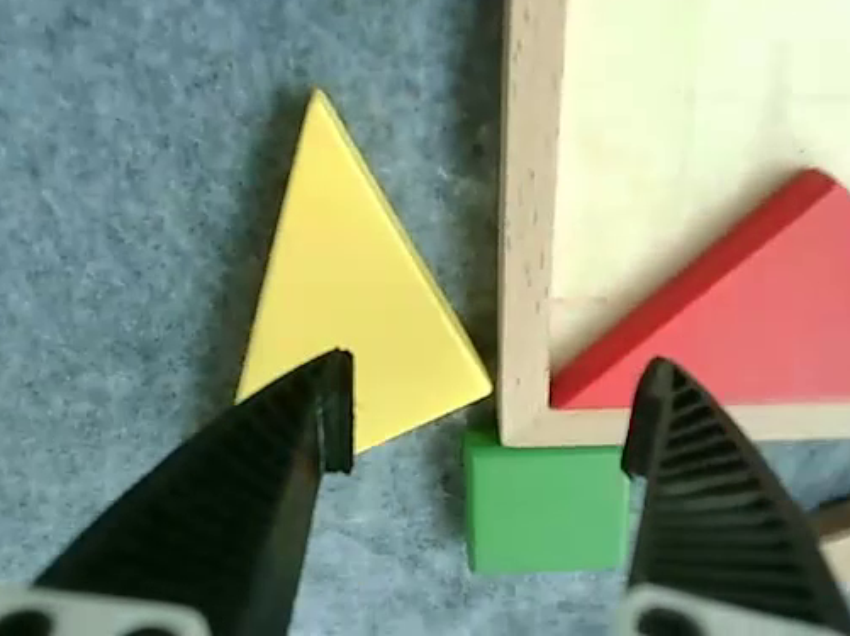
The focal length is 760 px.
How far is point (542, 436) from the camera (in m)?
0.157
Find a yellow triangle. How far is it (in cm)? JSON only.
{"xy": [348, 284], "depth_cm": 14.5}
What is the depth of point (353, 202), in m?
0.138
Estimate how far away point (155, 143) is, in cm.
14.1
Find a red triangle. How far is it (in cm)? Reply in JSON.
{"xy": [801, 309], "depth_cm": 14.4}
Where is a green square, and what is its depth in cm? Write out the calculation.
Pixel: (545, 507)
Edges: (467, 502), (626, 502)
Size in pixels = 626 - 467 = 159 px
Actual size: about 3.4 cm
Distance from the camera = focal length * actual size / size in pixels = 760 * 3.4 / 159 = 16.3 cm
